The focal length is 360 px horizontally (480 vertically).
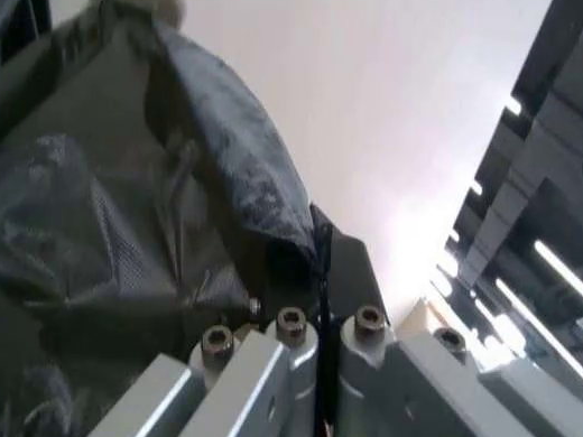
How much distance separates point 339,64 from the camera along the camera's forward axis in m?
0.610

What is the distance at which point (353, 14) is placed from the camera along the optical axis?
0.554 metres

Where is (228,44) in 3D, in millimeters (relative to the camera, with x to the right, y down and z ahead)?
(-84, -173, 479)

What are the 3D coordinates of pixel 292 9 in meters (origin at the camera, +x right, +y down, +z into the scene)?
(0.000, -0.222, 0.516)

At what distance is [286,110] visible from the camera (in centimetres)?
63.3

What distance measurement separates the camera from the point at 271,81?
573 millimetres

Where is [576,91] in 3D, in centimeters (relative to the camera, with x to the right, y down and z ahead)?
(260.8, -87.2, 342.8)

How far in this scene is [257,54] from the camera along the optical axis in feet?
1.713

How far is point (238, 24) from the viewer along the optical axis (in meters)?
0.471

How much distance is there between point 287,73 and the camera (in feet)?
1.913

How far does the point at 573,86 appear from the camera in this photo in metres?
3.434

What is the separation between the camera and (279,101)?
0.609m
